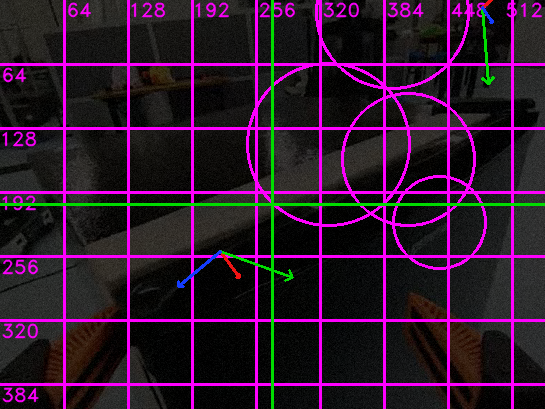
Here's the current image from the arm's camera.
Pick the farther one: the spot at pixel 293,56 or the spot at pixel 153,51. The spot at pixel 293,56
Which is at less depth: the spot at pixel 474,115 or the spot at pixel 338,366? The spot at pixel 338,366
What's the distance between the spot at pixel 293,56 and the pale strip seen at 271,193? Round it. 325cm
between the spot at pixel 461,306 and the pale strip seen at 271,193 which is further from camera The spot at pixel 461,306
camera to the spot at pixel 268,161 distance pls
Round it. 28cm
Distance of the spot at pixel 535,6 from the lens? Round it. 601cm
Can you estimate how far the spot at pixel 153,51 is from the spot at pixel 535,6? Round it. 684cm
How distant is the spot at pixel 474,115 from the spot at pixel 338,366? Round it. 31cm
